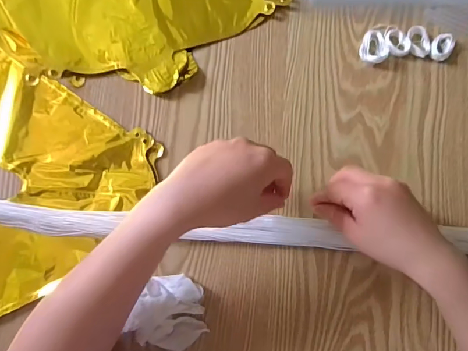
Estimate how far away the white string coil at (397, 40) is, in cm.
40.8
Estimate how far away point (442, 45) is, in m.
0.403
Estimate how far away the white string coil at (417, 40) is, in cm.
40.8
